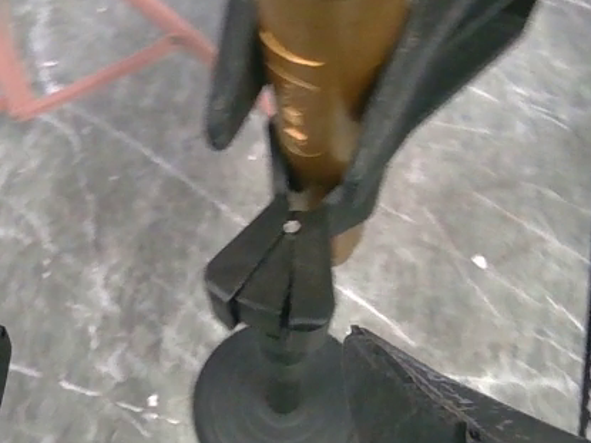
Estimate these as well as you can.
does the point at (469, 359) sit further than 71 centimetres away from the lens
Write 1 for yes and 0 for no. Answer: 0
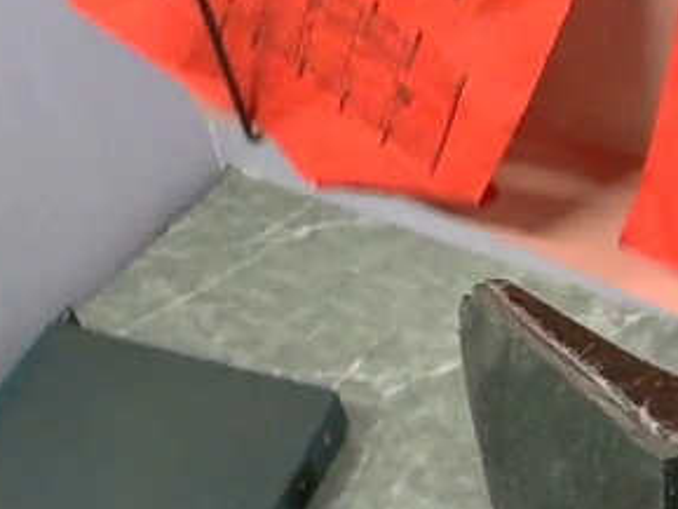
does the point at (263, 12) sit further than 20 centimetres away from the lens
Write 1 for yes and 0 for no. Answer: 1
